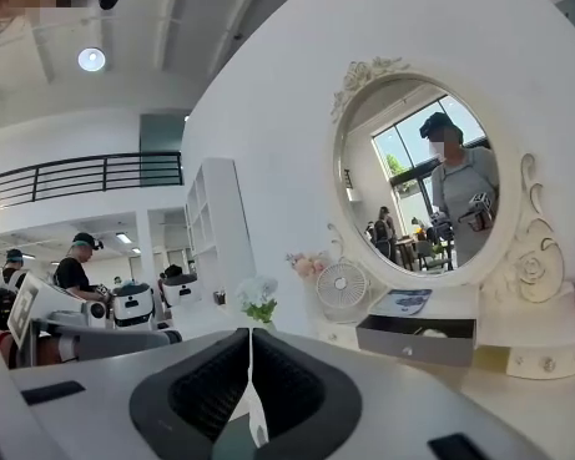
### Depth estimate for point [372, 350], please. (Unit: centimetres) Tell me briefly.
Roughly 36.5 centimeters.

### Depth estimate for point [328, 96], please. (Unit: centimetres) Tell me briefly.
Roughly 65.4 centimeters.

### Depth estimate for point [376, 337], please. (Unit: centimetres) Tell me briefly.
Roughly 35.8 centimeters.

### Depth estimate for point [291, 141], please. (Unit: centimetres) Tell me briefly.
Roughly 87.8 centimeters.

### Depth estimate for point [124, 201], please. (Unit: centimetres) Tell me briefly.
Roughly 269.9 centimeters.

